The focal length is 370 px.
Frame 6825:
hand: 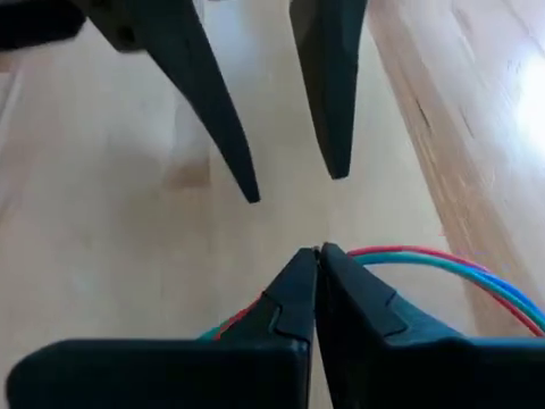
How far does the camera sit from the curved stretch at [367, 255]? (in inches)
6.0 inches.
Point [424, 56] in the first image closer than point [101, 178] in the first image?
Nope.
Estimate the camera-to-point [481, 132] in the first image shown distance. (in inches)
7.2 inches.
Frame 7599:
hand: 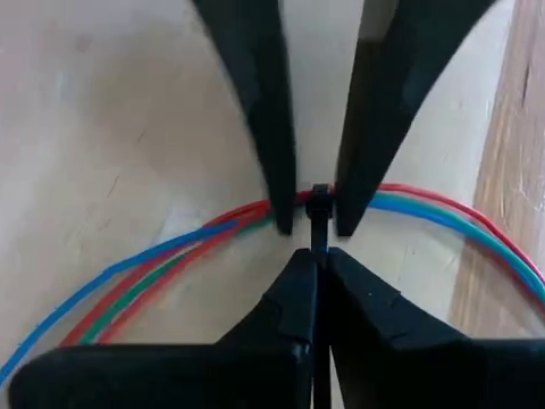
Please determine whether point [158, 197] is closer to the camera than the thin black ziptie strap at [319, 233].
Nope.
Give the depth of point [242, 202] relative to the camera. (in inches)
5.0 inches.
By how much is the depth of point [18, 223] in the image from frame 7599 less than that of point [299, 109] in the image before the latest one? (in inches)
2.7 inches.
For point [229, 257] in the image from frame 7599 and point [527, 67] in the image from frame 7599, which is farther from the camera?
Point [527, 67] in the image from frame 7599.
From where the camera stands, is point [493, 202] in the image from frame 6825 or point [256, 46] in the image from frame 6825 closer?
Point [493, 202] in the image from frame 6825.
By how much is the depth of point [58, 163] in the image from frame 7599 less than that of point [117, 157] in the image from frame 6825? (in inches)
2.0 inches.
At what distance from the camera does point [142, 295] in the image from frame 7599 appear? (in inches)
4.7 inches.
